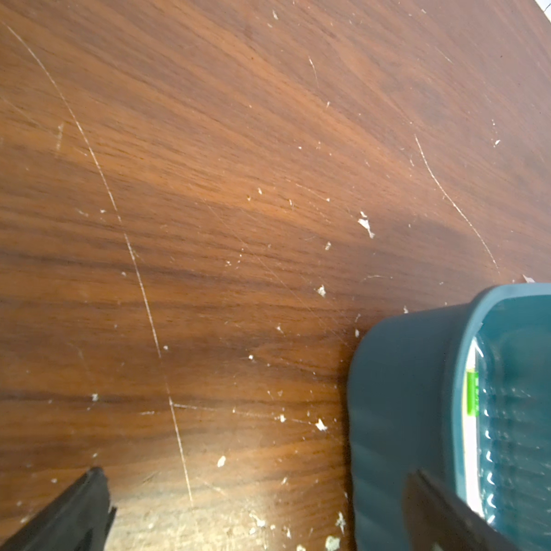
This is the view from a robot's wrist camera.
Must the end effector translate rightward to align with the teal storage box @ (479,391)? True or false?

True.

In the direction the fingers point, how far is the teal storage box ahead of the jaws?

Roughly 10.5 cm.

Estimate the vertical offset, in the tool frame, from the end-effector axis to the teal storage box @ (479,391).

Down by 6.8 cm.

